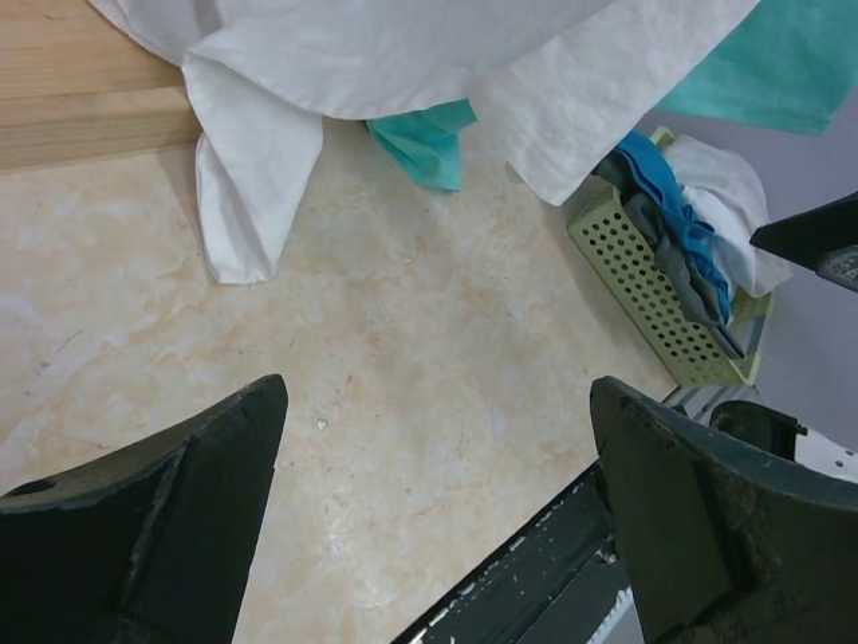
Input: Determine if the end effector, advanced 50 centimetres along its pointing direction, would still be short of the cloth seen at x=782, y=73.
Output: no
Input: Compute the lateral displacement of the cloth seen at x=782, y=73 from the center of the fingertips. [centimetres]
Output: The off-center distance of the cloth seen at x=782, y=73 from the gripper centerline is 22.9 centimetres right.
